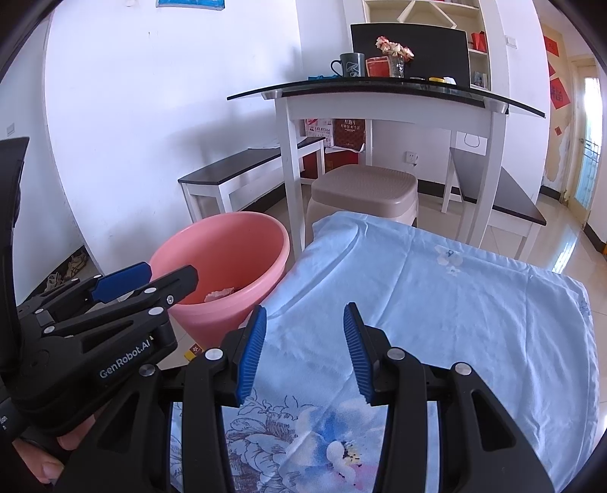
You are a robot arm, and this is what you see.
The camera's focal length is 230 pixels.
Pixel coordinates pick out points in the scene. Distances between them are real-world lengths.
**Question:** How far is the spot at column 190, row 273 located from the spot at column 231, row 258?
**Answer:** approx. 0.300 meters

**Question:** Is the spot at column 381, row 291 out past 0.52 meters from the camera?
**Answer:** no

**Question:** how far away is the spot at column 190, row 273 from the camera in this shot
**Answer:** approx. 0.143 meters

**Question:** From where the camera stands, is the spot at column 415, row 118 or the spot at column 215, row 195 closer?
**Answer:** the spot at column 415, row 118

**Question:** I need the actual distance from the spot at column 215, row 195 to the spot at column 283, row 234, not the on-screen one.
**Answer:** approx. 0.663 meters

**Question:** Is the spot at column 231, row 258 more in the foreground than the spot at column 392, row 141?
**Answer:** yes

